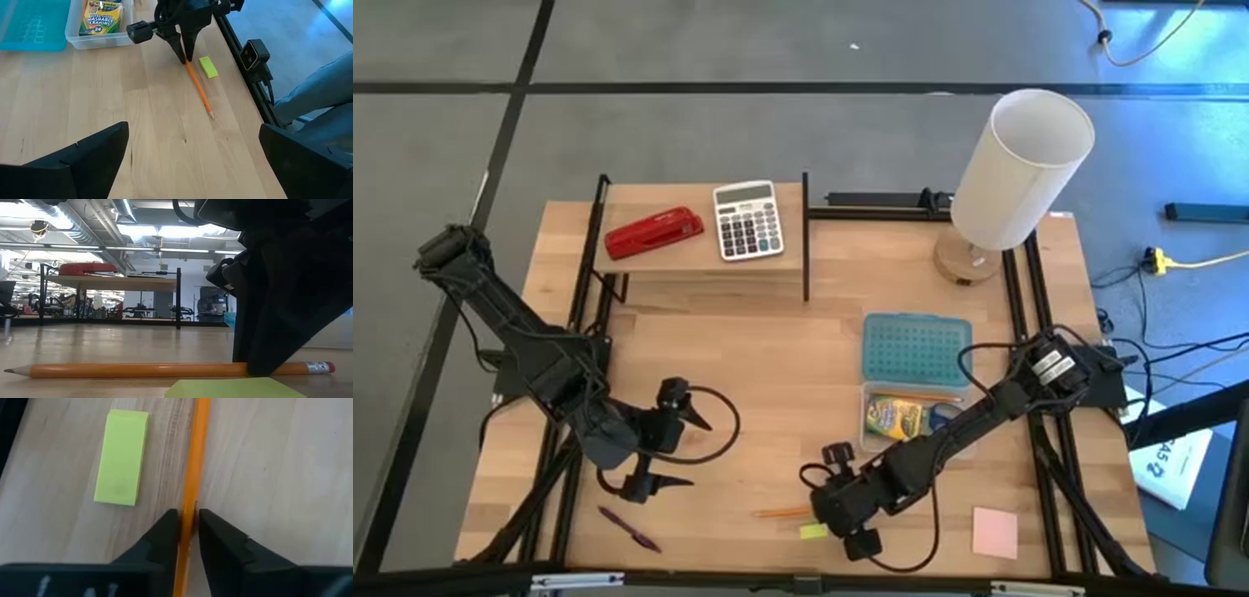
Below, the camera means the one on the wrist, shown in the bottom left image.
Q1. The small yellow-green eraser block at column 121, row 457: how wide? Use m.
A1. Approximately 0.019 meters

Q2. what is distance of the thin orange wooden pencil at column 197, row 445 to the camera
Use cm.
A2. Approximately 10.1 centimeters

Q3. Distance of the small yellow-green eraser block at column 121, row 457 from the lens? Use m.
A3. Approximately 0.100 meters

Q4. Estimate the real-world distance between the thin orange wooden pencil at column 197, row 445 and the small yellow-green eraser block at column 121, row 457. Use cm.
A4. Approximately 3.5 centimeters

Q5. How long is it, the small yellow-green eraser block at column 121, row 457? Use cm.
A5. Approximately 4.4 centimeters

